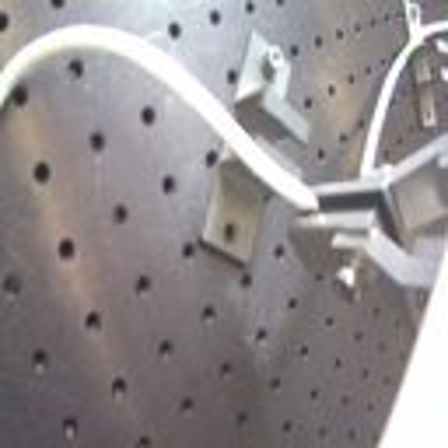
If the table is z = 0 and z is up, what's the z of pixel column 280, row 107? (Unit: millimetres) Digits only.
28
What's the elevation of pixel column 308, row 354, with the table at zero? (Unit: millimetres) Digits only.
0
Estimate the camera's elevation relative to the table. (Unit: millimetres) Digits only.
143
